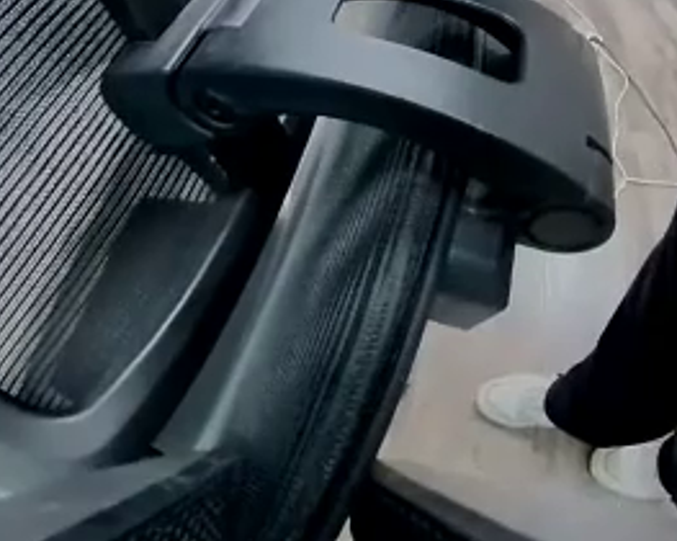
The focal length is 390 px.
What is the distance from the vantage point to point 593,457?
675 millimetres

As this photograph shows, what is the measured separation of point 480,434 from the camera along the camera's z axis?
78.0 centimetres

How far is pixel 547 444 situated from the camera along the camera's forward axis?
2.382ft

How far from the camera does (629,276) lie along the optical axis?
0.805 m
